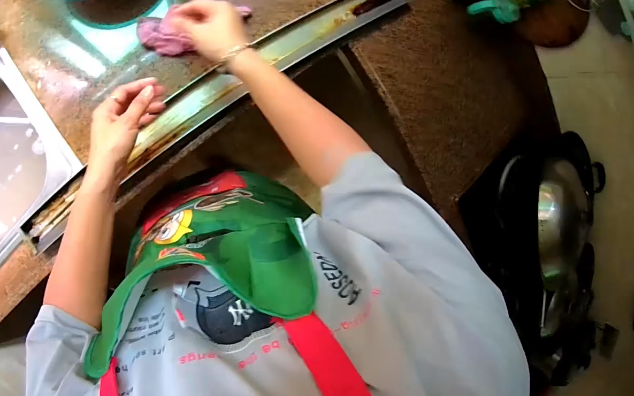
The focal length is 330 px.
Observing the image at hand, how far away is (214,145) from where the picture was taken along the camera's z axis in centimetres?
109.7

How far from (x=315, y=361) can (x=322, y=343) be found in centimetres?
1.3

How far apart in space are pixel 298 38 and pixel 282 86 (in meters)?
0.246

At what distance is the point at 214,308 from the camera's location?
246 millimetres

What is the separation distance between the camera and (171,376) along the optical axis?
0.167 m

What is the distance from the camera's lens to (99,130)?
30.5 centimetres

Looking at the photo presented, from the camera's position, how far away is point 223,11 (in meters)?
0.360

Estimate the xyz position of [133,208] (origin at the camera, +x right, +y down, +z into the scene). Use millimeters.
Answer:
(-554, 30, 883)

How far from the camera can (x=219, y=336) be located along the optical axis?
0.208m

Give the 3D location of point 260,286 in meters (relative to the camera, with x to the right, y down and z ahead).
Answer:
(-0.042, 0.068, 0.244)

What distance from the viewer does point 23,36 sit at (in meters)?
0.349

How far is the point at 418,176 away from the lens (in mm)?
688

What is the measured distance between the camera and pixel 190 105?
503 millimetres

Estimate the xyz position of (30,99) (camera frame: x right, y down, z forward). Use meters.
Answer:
(-0.481, -0.184, 0.384)
